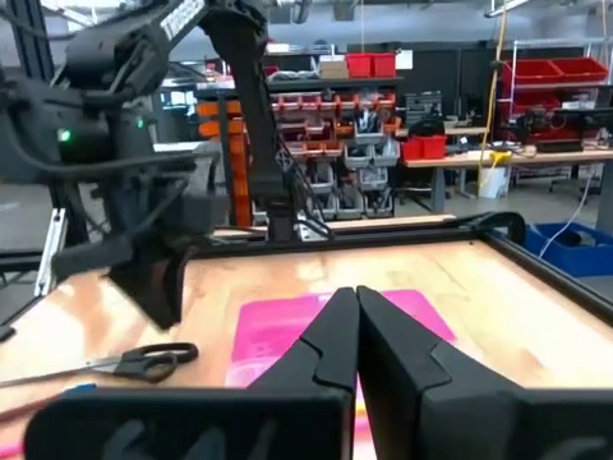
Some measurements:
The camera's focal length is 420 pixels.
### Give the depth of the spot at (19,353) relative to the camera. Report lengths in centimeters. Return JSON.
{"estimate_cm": 44.1}

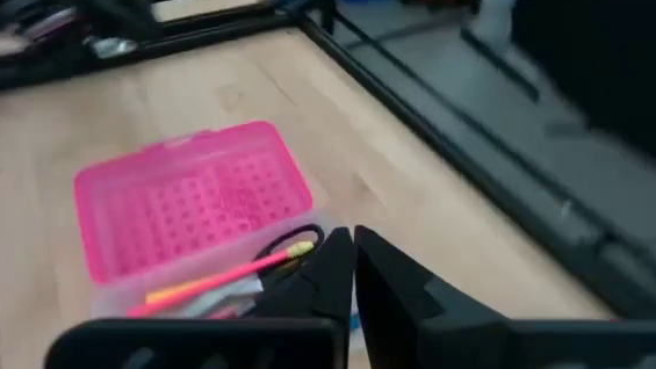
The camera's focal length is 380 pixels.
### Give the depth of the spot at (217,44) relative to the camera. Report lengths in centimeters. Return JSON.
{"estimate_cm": 56.4}

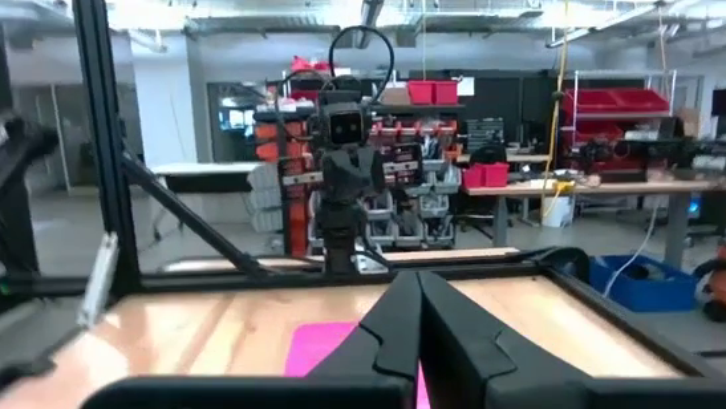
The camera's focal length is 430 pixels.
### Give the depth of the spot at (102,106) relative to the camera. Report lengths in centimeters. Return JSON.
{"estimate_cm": 63.3}

